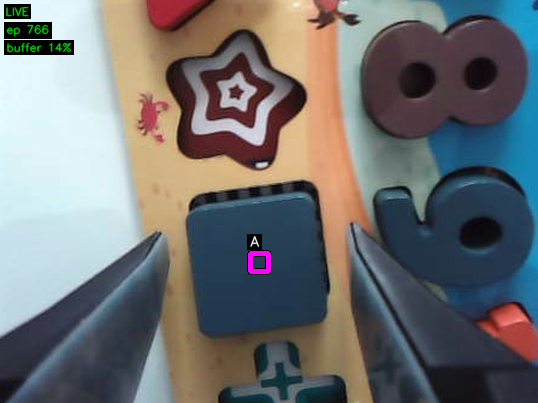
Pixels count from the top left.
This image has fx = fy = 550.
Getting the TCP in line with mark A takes 0.1cm to the right and 0.5cm down.
